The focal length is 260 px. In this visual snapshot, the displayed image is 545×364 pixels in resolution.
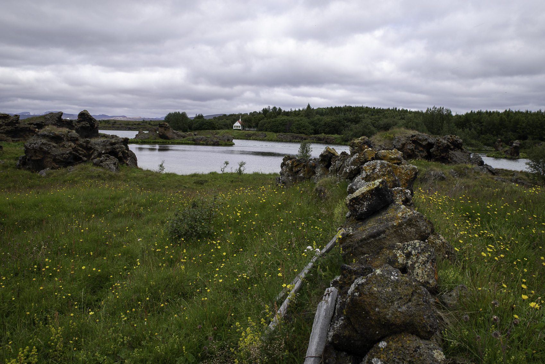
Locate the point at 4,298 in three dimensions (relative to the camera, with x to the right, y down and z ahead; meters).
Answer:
(-5.01, 2.17, 4.86)

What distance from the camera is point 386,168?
21.7ft

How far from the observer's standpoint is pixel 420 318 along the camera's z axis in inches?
90.6

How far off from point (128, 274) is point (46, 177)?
19.2 m

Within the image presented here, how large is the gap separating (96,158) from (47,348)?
81.8ft

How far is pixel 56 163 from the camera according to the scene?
2128cm

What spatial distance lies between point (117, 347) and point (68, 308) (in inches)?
80.2

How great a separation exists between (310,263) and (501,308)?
2.16 meters

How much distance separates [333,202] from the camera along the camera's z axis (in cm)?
839

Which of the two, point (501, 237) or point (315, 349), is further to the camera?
point (501, 237)

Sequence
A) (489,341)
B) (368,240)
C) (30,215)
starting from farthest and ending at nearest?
(30,215) → (368,240) → (489,341)

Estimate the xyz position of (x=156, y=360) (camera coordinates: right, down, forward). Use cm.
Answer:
(-147, 227, 330)

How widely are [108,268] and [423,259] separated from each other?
6680 millimetres

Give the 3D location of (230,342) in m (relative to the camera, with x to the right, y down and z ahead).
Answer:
(-0.55, 2.11, 3.41)

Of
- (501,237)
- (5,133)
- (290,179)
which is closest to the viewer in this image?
(501,237)

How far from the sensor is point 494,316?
81.0 inches

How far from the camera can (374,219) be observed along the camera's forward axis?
442 cm

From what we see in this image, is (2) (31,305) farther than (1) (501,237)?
No

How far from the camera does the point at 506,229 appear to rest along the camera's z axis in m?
6.31

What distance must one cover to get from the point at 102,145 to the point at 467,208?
29827 millimetres

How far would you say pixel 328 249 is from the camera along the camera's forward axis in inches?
169

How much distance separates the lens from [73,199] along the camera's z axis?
1138 centimetres

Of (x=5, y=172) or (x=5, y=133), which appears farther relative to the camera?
(x=5, y=133)
